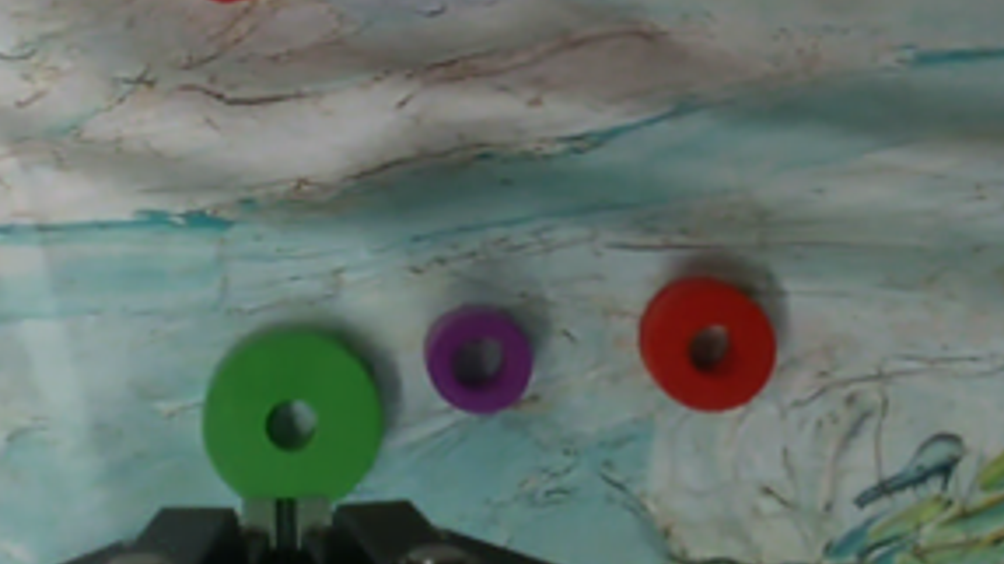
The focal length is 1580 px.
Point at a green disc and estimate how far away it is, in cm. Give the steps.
Location: (292, 453)
Endpoints: (204, 415), (383, 415)
Size in the image = 383 - 204 = 179 px
Actual size: about 3.3 cm
Depth = focal length * actual size / size in the image = 1580 * 3.3 / 179 = 29.1 cm
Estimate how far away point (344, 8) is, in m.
0.291
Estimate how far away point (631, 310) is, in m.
0.300
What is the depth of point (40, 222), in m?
0.293
